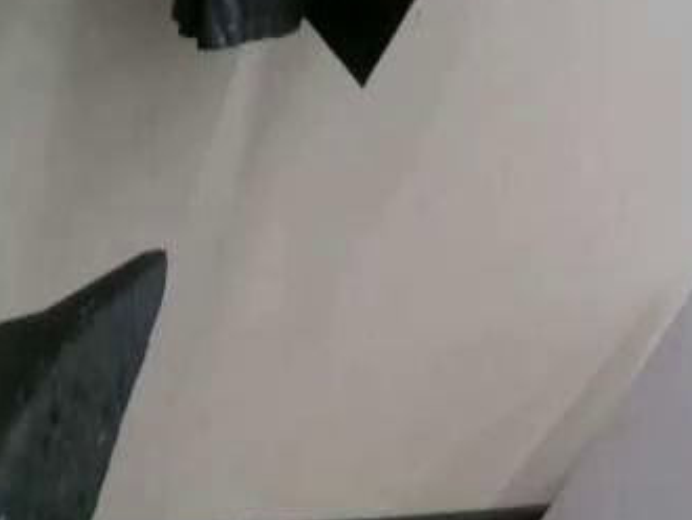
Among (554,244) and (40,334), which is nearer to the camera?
(40,334)

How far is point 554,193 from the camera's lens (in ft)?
2.21

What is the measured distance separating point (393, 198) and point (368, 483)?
299mm

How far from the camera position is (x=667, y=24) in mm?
635

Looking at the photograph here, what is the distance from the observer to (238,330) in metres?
0.53

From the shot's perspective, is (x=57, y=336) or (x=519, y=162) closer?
(x=57, y=336)

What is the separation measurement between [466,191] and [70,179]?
0.33m

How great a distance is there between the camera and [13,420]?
82mm

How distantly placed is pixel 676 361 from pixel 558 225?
0.37 meters

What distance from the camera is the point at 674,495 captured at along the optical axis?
914 millimetres

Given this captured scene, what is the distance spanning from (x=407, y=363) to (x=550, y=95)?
23.6 cm

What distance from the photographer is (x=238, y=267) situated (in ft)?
1.62

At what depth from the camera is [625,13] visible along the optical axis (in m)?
0.59

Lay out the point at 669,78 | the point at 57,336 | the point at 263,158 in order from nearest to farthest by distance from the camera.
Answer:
the point at 57,336 < the point at 263,158 < the point at 669,78

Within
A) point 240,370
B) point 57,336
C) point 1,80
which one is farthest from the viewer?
point 240,370

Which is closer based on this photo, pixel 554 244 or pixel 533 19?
pixel 533 19

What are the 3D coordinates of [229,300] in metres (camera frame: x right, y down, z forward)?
(-0.085, 0.023, 0.506)

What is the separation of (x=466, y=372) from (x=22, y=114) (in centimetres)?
51.8

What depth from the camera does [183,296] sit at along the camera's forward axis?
1.572 ft

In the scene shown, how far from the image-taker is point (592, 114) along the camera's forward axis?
0.64 meters

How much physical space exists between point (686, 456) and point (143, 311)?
0.96 metres

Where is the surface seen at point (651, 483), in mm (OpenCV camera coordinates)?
(432, 237, 937)

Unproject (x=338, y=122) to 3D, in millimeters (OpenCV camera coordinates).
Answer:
(-5, -72, 480)
